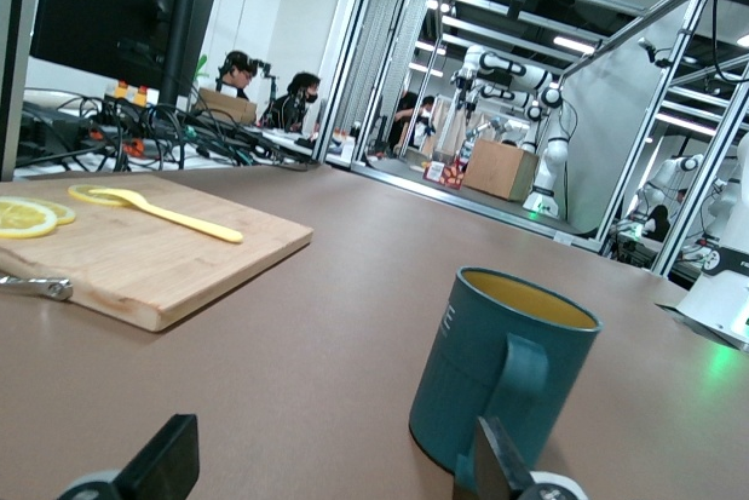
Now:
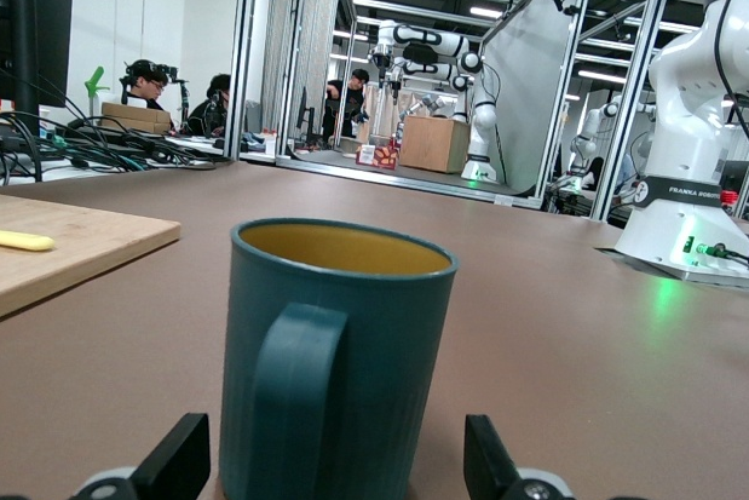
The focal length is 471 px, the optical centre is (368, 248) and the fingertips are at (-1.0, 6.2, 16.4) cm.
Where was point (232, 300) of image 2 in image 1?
[454, 321]
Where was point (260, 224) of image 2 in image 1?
[473, 270]
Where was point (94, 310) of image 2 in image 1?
[279, 298]
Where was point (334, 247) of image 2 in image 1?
[523, 297]
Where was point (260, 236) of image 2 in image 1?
[476, 280]
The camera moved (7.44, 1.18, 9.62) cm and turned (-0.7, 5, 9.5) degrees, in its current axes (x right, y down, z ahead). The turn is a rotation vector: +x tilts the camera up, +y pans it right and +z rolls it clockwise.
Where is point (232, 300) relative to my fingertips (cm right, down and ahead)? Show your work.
Same point in image 1: (454, 321)
Lens distortion: small
With the camera's turn undone = (454, 321) rotated by (0.7, -5, -9.5) degrees = (422, 303)
Disparity in x = 422 - 232 = 190 px
Pixels from centre = 422 - 368 = 54 px
Depth = (focal length · move right - pixels from centre · move ahead) / disparity = (471 · 7.44 - 54 · 9.62) / 190 = (3504.24 - 519.48) / 190 = 2984.76 / 190 = 15.7 cm
Right of the camera = (x - centre x) · depth / focal length = (232 - 368) · 15.7 / 471 = -4.5 cm
Down from the camera = (y - centre y) · depth / focal length = (300 - 248) · 15.7 / 471 = 1.7 cm
Offset = (right, down, depth) - fingertips = (-4.5, 1.7, 15.7) - (-1.0, 6.2, 16.4) = (-3.5, -4.5, -0.7) cm
Between the fingers? no
